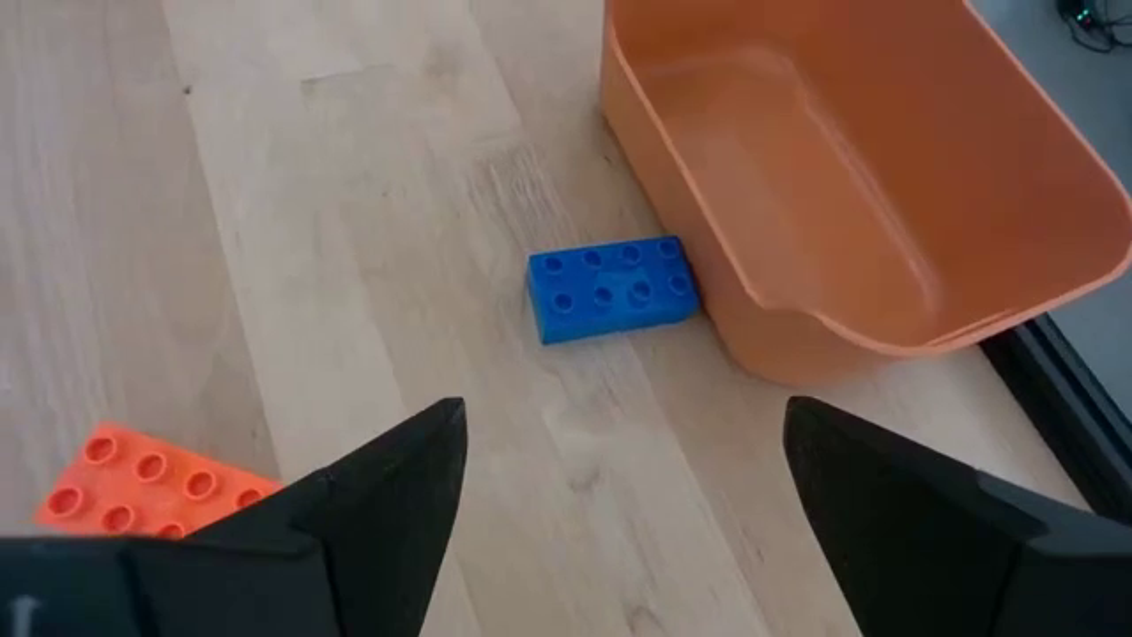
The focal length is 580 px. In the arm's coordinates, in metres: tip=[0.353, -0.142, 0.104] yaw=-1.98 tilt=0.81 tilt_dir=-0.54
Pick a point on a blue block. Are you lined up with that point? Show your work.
Blue block: pixel (607, 289)
Going straight down, the gripper lands at: (556, 501)
Error right in the image ≈ 0.016 m
Error up in the image ≈ 0.076 m
Image right, in the arm's axes = (cos(yaw), sin(yaw)) = (cos(-1.98), sin(-1.98)) = (-0.398, -0.917)
Image up, in the arm's axes = (-sin(yaw), cos(yaw)) = (0.917, -0.398)
Move = error right × image right + error up × image up = 0.016 × (-0.398, -0.917) + 0.076 × (0.917, -0.398) = (0.063, -0.045) m
Target = tip + move = (0.353, -0.142) + (0.063, -0.045) = (0.416, -0.187) m
Length of the move = √(0.063² + (-0.045)²) = 0.077 m
Lined up (within 0.02 m)? 0.077 ≥ 0.02, so no
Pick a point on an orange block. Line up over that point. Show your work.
Orange block: pixel (138, 487)
Going straight down, the gripper lands at: (556, 501)
Error right in the image ≈ -0.129 m
Error up in the image ≈ -0.002 m
Image right, in the arm's axes = (cos(yaw), sin(yaw)) = (cos(-1.98), sin(-1.98)) = (-0.398, -0.917)
Image up, in the arm's axes = (-sin(yaw), cos(yaw)) = (0.917, -0.398)
Move = error right × image right + error up × image up = -0.129 × (-0.398, -0.917) + (-0.002) × (0.917, -0.398) = (0.050, 0.119) m
Target = tip + move = (0.353, -0.142) + (0.050, 0.119) = (0.403, -0.023) m
Length of the move = √(0.050² + 0.119²) = 0.129 m
Lined up already (within 0.02 m)? 0.129 ≥ 0.02, so no
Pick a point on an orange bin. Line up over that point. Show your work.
Orange bin: pixel (894, 206)
Going straight down, the gripper lands at: (556, 501)
Error right in the image ≈ 0.164 m
Error up in the image ≈ 0.141 m
Image right, in the arm's axes = (cos(yaw), sin(yaw)) = (cos(-1.98), sin(-1.98)) = (-0.398, -0.917)
Image up, in the arm's axes = (-sin(yaw), cos(yaw)) = (0.917, -0.398)
Move = error right × image right + error up × image up = 0.164 × (-0.398, -0.917) + 0.141 × (0.917, -0.398) = (0.064, -0.207) m
Target = tip + move = (0.353, -0.142) + (0.064, -0.207) = (0.417, -0.349) m
Length of the move = √(0.064² + (-0.207)²) = 0.217 m
Lined up already (within 0.02 m)? 0.217 ≥ 0.02, so no
